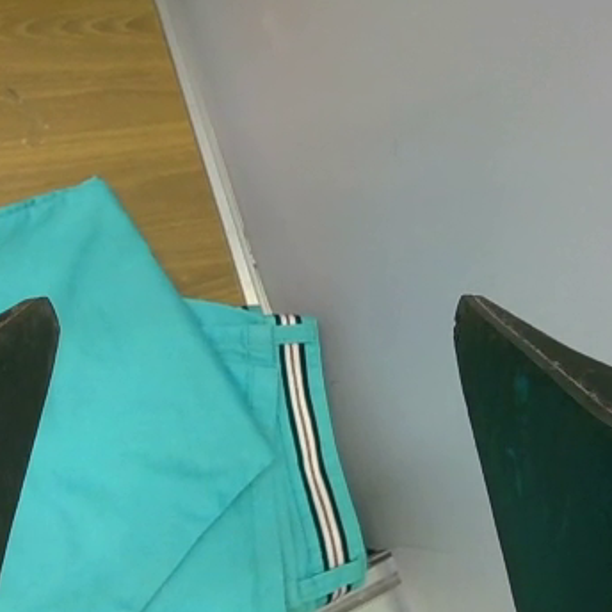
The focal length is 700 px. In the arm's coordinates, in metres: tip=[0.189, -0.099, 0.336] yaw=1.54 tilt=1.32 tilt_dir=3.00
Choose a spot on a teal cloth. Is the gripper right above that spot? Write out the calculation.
Teal cloth: pixel (159, 529)
Going straight down, the gripper lands at: (54, 452)
Offset right in the picture ≈ 0.062 m
Offset up in the picture ≈ -0.041 m
Picture right, in the arm's axes = (cos(yaw), sin(yaw)) = (cos(1.54), sin(1.54)) = (0.031, 1.000)
Picture up, in the arm's axes = (-sin(yaw), cos(yaw)) = (-1.000, 0.031)
Move = offset right × picture right + offset up × picture up = 0.062 × (0.031, 1.000) + (-0.041) × (-1.000, 0.031) = (0.043, 0.061) m
New position = tip + move = (0.189, -0.099) + (0.043, 0.061) = (0.232, -0.038) m
Distance to move = √(0.043² + 0.061²) = 0.075 m
Lined up (within 0.02 m)? 0.075 ≥ 0.02, so no
